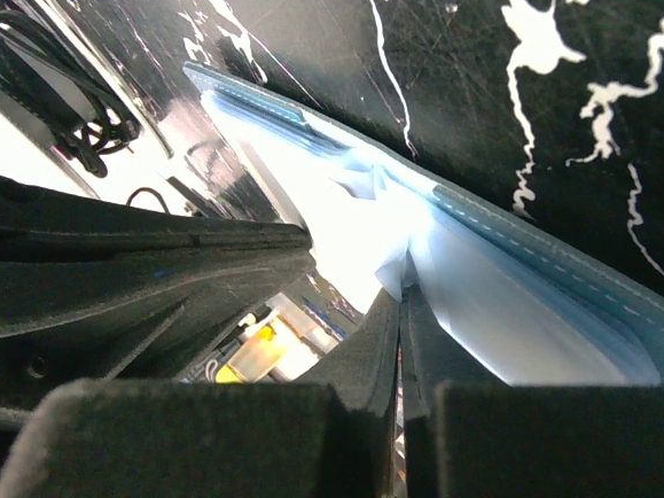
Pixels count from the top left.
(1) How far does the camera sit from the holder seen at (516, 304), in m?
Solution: 0.098 metres
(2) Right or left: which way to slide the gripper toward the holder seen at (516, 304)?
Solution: right
